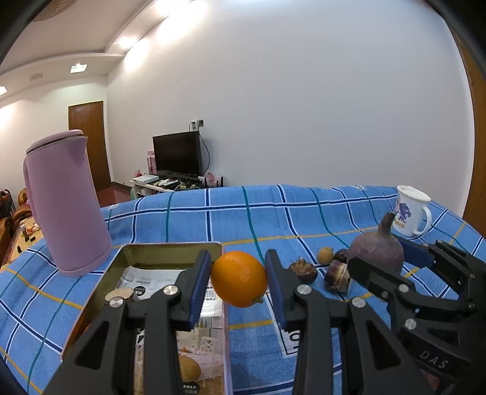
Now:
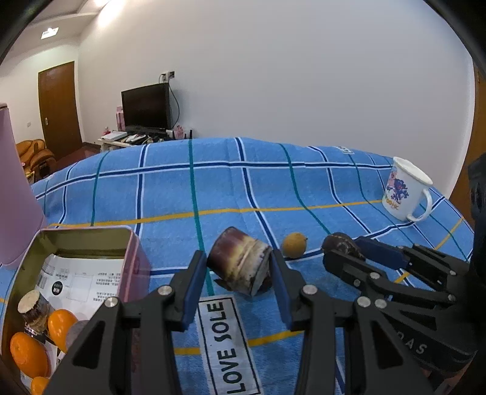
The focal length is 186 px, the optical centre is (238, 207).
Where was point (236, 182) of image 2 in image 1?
[281, 217]
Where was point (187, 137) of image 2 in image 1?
[219, 183]
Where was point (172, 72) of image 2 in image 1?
[201, 121]
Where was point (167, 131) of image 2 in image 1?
[199, 178]
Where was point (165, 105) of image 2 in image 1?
[196, 152]
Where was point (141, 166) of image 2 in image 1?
[207, 205]
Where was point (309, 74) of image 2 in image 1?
[326, 118]
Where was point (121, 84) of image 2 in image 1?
[150, 129]
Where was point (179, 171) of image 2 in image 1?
[238, 210]
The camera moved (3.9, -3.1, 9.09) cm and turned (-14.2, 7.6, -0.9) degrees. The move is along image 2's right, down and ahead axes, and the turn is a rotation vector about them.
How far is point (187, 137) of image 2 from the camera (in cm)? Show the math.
Same point in image 1: (219, 183)
Lens distortion: too large to triangulate
Estimated depth ≈ 135.4 cm
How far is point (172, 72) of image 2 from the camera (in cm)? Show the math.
Same point in image 1: (201, 121)
Lens distortion: too large to triangulate
Estimated depth ≈ 125.5 cm
